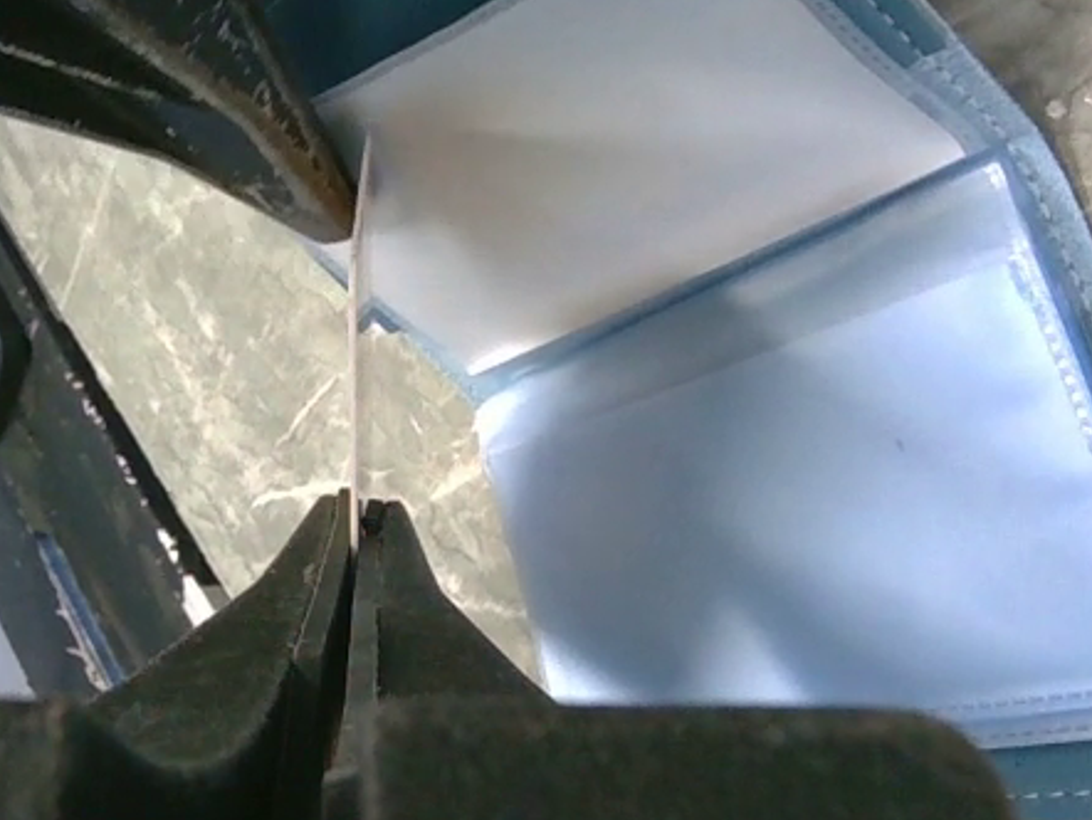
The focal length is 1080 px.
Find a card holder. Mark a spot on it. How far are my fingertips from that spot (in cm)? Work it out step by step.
Where the fingertips would meet: pixel (360, 522), depth ~ 14.9 cm
Card holder: pixel (742, 332), depth ~ 15.5 cm
Forward = object depth - fingertip depth = 15.5 - 14.9 = 0.6 cm
Right of the fingertips ~ 5.5 cm
Down from the fingertips ~ -2.7 cm
Straight-line distance = sqrt(forward**2 + right**2 + down**2) = sqrt(0.6**2 + 5.5**2 + (-2.7)**2) = 6.2 cm
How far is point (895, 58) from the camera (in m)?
0.129
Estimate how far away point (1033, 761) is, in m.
0.135
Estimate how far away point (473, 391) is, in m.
0.194
